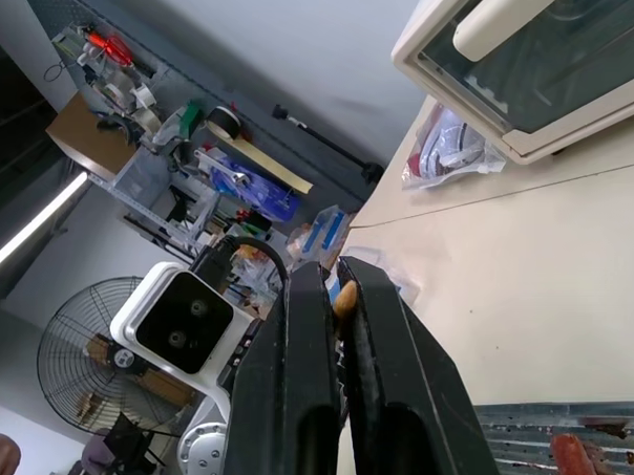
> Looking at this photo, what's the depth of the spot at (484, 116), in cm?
38.6
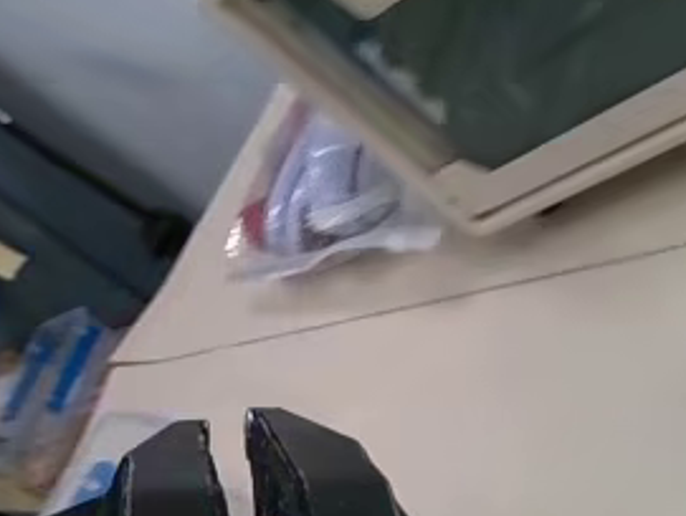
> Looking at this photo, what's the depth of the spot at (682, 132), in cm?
38.8
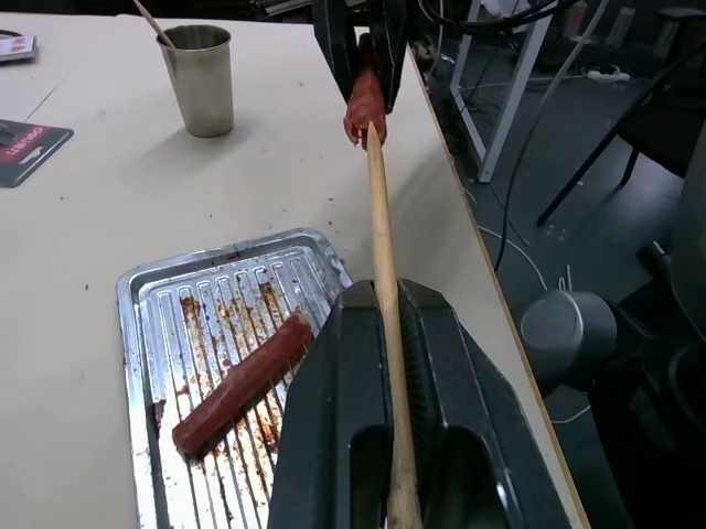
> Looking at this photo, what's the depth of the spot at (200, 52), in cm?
36.1
